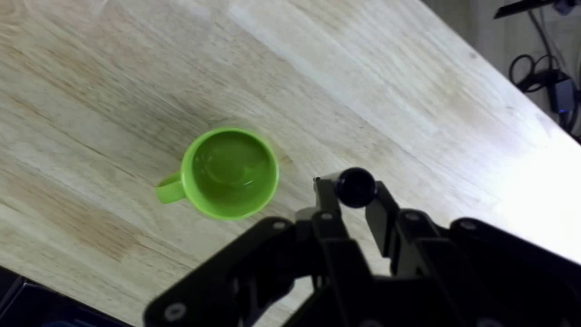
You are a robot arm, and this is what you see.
How much distance separates the camera from the yellow-green mug @ <230, 175>?
Answer:
389 mm
Give the depth of the spot at pixel <391, 166> relative to the camera.
Answer:
416 mm
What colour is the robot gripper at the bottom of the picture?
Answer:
The gripper is black.
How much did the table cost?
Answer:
I can't tell the table's price from a photo.
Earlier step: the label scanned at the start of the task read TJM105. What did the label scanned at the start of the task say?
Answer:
It read TJM105.
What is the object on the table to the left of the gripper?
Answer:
A green mug.
How far away from the viewer does the spot at pixel <94, 250> sit?
Answer:
396 mm
